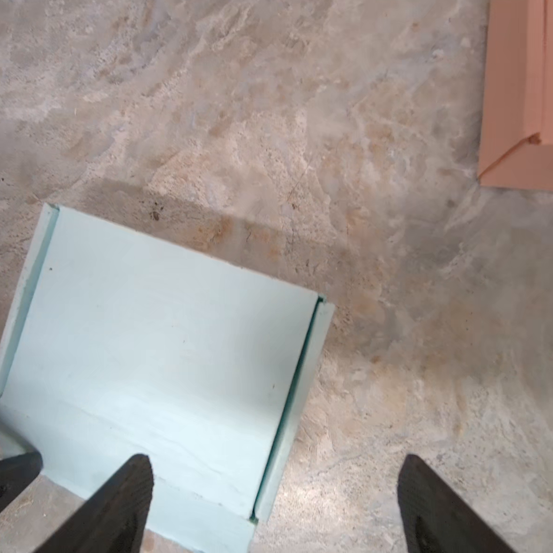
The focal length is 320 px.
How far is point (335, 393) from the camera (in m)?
0.185
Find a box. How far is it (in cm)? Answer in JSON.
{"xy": [158, 355], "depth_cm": 15.5}
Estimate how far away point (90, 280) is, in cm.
16.2
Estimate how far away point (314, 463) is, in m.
0.185
